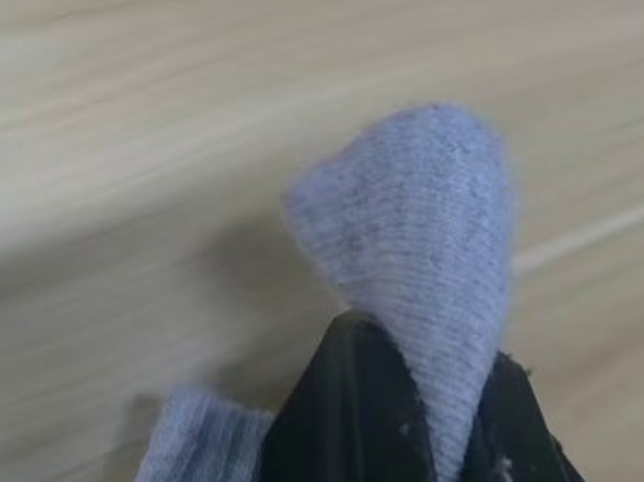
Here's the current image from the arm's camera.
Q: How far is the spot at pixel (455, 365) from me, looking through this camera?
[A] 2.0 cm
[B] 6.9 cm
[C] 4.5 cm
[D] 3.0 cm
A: [B]
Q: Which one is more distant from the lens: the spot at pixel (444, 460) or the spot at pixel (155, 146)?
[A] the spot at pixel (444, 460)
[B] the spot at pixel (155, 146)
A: [B]
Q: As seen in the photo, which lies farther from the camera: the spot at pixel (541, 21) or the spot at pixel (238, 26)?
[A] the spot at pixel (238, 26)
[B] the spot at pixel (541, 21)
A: [B]
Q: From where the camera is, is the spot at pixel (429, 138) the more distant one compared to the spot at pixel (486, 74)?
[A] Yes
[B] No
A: [B]
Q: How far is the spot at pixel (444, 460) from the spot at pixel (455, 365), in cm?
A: 0.9 cm
